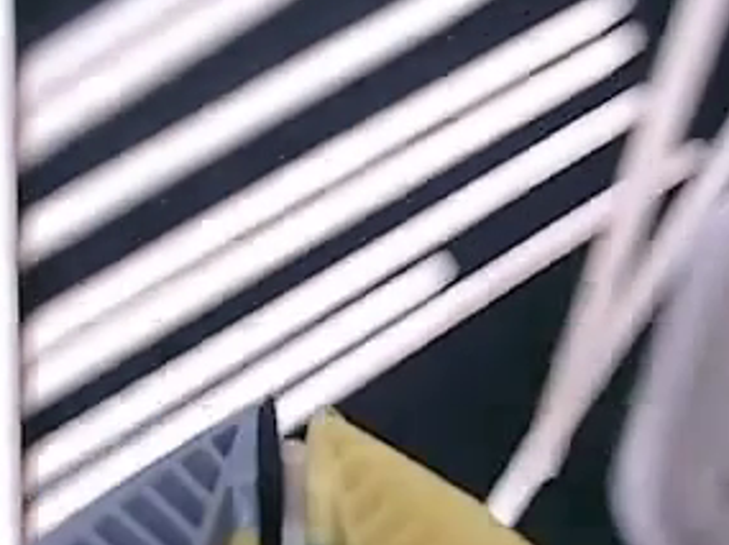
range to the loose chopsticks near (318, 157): 18.8 cm
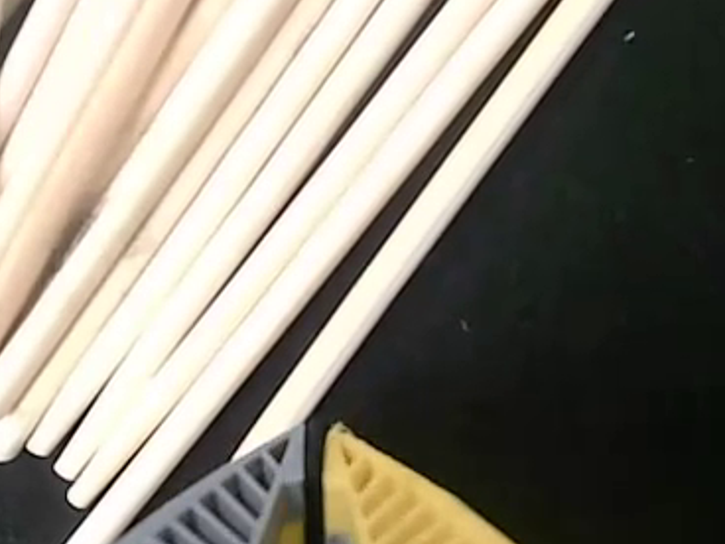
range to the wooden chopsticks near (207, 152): 13.7 cm
